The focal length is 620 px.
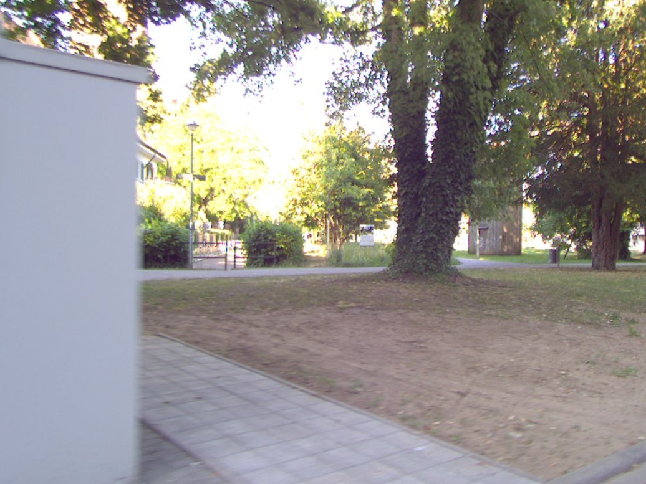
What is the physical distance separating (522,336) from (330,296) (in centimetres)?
375

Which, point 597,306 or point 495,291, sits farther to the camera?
point 495,291

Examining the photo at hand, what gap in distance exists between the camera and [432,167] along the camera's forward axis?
13311mm

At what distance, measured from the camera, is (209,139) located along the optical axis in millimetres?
68162

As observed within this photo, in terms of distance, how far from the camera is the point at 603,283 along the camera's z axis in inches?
627

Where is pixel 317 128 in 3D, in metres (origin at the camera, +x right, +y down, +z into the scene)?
(-0.41, -7.99, 45.06)

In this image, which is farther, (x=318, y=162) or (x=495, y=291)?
(x=318, y=162)

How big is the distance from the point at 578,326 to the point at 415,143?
241 inches

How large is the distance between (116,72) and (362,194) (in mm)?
38175

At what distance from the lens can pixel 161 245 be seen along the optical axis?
68.8ft

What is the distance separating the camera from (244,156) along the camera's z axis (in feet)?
228

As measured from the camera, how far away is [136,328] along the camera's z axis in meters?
8.27

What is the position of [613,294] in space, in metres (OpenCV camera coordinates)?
(6.09, 1.07, 13.04)

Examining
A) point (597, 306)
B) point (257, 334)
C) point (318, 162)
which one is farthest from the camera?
point (318, 162)

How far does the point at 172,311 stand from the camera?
985 centimetres

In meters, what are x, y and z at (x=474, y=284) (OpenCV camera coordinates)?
(3.11, 0.85, 12.76)

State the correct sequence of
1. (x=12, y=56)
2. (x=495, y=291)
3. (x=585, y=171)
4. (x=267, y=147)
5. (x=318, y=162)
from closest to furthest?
(x=12, y=56), (x=495, y=291), (x=585, y=171), (x=318, y=162), (x=267, y=147)

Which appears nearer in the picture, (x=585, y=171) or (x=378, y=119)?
(x=378, y=119)

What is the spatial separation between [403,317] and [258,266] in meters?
12.5

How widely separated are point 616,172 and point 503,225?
28626mm

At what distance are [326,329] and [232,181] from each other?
198ft

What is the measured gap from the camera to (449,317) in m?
9.44

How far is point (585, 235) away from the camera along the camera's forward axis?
40.5 m
